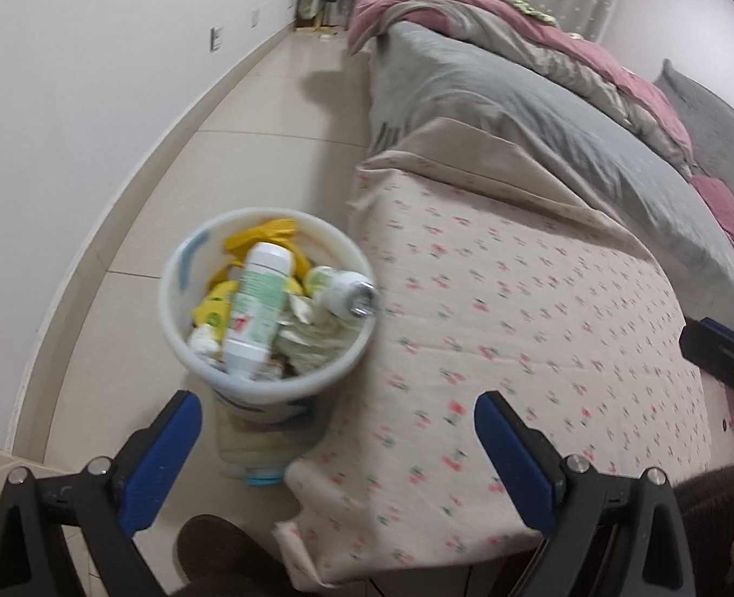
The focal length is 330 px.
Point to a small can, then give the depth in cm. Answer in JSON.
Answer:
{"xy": [346, 289], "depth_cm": 23.9}

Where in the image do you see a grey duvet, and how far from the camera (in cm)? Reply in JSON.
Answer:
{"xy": [540, 124], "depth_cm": 34.9}

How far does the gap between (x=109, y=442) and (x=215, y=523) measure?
237mm

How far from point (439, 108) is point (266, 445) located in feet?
1.497

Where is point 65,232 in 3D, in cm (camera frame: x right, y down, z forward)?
(-53.3, -12.3, 40.4)

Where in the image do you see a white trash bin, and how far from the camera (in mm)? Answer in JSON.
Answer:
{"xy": [172, 291], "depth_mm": 248}

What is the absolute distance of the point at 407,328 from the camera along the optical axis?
26.2 cm

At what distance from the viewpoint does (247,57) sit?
3.751ft

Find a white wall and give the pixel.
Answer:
(53, 124)

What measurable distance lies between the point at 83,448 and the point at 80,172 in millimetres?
500

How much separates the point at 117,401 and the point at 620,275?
0.839 m

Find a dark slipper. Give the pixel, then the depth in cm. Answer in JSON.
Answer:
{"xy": [231, 568], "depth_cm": 28.3}

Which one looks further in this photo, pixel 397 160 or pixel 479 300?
pixel 397 160

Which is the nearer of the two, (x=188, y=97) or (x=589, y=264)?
(x=589, y=264)

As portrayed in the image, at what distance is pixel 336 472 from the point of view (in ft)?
0.809

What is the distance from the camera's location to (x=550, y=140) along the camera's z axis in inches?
14.02

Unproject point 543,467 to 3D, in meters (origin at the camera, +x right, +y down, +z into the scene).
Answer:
(0.045, 0.041, 0.066)

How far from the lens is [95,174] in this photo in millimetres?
458

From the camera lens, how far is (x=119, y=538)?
0.121 ft

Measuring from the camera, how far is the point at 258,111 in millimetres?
1008

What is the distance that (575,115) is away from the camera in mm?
545

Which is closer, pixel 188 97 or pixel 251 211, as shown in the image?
pixel 251 211
